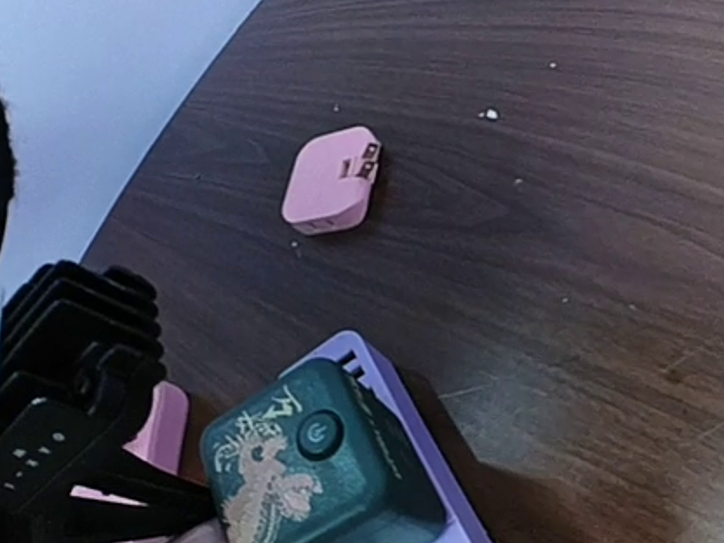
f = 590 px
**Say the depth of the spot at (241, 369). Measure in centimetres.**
About 34.2 cm

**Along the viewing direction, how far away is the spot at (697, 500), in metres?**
About 0.181 m

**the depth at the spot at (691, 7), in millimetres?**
About 282 mm

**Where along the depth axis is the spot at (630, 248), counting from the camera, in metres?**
About 0.243 m

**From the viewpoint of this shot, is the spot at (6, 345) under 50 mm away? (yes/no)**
No

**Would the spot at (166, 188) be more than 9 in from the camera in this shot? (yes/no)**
Yes

